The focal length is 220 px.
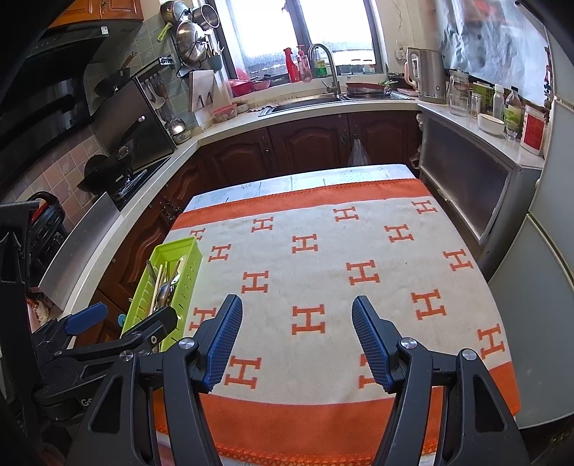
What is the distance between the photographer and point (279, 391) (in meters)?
0.228

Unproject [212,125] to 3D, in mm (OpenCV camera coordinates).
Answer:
(-512, -733, 1123)

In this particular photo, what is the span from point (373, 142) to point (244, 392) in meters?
1.068

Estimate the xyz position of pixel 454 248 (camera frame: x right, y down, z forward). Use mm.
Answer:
(280, 5, 318)

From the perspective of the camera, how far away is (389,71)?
1.034m

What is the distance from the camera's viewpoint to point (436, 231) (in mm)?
355

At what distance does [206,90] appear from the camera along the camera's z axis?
96.5cm

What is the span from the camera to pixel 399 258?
0.332 meters

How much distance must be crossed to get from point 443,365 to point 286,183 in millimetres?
568

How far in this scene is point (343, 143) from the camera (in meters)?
0.940

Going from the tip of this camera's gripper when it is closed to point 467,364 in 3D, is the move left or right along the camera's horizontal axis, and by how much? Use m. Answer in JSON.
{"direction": "right", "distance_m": 0.064}

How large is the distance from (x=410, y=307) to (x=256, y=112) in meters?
1.233

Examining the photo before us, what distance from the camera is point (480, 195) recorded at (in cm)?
52.8

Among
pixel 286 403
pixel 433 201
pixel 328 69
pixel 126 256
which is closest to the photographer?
pixel 286 403

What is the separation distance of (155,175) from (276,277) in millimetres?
666

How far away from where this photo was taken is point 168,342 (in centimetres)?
26.2

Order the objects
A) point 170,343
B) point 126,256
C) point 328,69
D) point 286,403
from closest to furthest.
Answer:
point 286,403
point 170,343
point 126,256
point 328,69

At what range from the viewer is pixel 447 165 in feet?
2.302

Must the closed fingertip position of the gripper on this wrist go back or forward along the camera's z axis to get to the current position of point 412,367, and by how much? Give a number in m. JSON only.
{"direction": "back", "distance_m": 0.068}

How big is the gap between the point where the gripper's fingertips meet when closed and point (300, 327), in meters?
0.177

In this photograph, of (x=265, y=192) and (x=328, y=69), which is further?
(x=328, y=69)

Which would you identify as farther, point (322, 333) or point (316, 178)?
point (316, 178)

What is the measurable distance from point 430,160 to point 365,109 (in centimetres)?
37.9

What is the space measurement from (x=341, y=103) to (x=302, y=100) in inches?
17.21

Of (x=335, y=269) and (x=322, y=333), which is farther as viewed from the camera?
(x=335, y=269)

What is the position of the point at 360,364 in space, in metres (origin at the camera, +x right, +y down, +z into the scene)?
(0.077, 0.145, 0.235)

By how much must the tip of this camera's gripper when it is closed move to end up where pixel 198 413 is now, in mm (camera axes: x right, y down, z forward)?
(-30, 13, -84)
